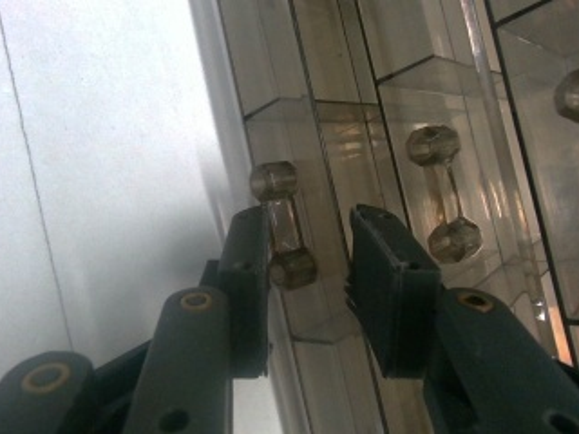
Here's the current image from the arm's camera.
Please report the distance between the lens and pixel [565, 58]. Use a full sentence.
Pixel [565, 58] is at a depth of 8.4 centimeters.

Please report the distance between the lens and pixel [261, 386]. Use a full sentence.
Pixel [261, 386] is at a depth of 10.3 centimeters.

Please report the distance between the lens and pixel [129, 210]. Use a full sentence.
Pixel [129, 210] is at a depth of 10.0 centimeters.

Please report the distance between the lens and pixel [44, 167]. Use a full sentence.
Pixel [44, 167] is at a depth of 8.8 centimeters.

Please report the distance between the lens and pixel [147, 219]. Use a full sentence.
Pixel [147, 219] is at a depth of 10.3 centimeters.

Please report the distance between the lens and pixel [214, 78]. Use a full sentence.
Pixel [214, 78] is at a depth of 10.9 centimeters.

